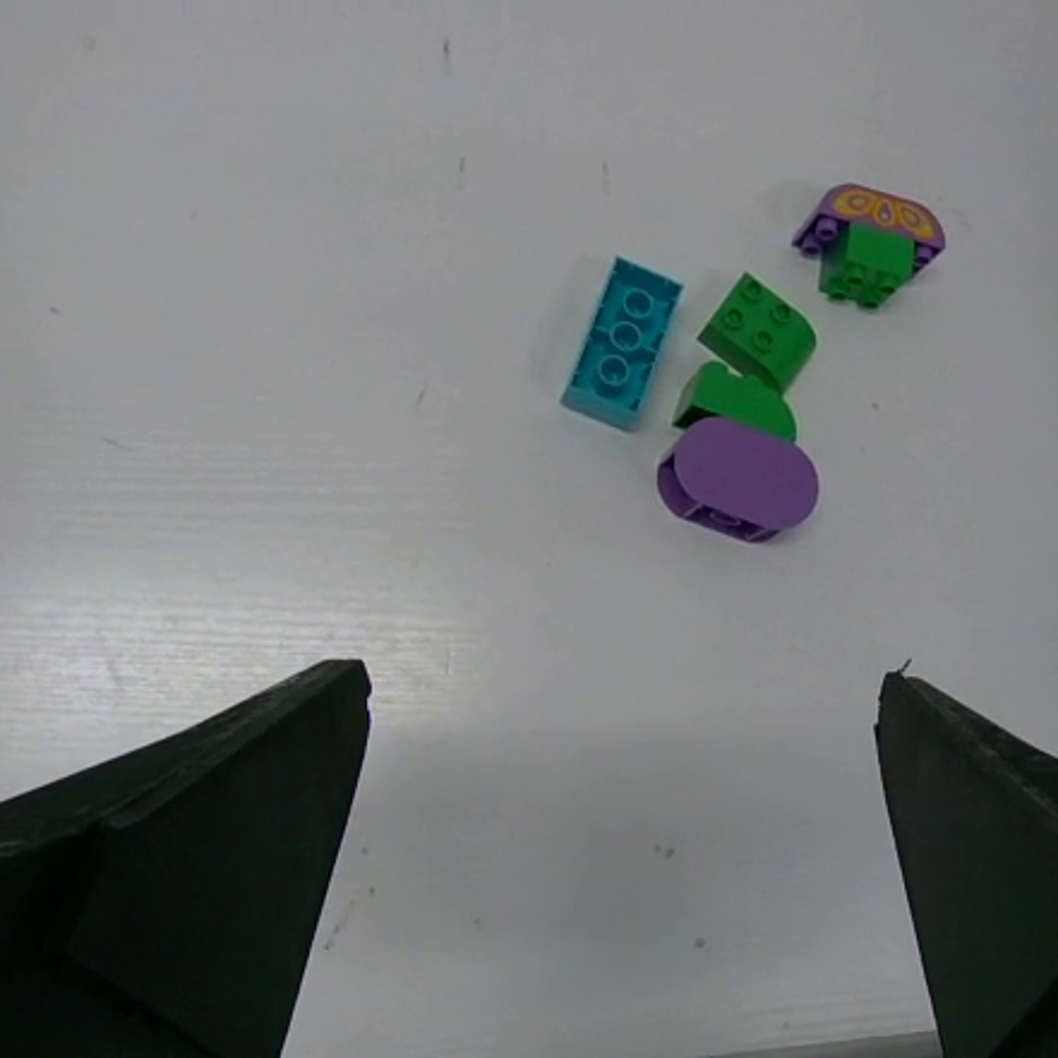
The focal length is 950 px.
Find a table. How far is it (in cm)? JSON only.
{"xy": [248, 361], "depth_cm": 37.3}
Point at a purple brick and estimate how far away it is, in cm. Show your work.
Location: (740, 478)
Endpoints: (669, 455), (811, 508)
Apparent span = √((811 − 669)² + (508 − 455)²) = 152 px
True span ≈ 6.3 cm
Distance from the camera = focal length × true span ÷ apparent span = 950 × 6.3 ÷ 152 = 39.4 cm
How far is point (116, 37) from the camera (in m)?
0.38
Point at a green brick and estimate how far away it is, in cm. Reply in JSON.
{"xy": [756, 327], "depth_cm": 40.9}
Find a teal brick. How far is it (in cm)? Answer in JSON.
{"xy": [622, 341], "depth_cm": 40.2}
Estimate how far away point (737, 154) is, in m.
0.44
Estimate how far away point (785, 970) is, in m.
0.39
